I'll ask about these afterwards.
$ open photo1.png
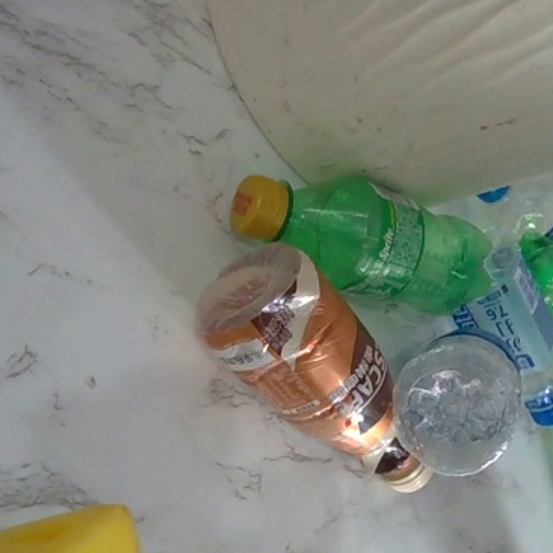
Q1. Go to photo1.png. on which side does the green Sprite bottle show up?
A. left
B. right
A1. B. right

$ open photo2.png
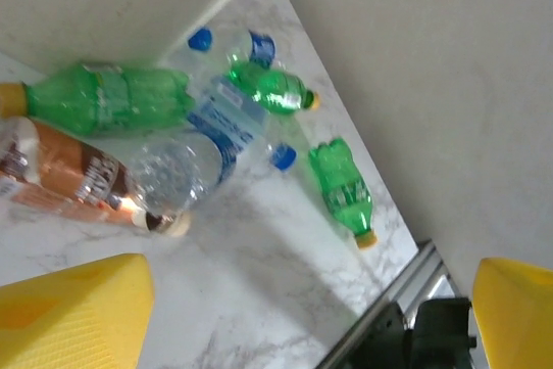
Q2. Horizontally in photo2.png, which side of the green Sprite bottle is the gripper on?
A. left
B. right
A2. B. right

